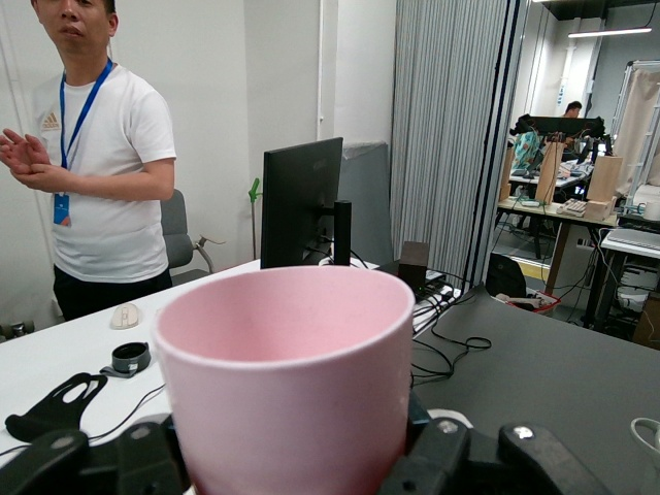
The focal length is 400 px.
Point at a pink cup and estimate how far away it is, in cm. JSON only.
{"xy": [285, 386], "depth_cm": 8.2}
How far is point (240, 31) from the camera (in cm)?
241.3
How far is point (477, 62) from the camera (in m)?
2.129
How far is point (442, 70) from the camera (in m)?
2.259
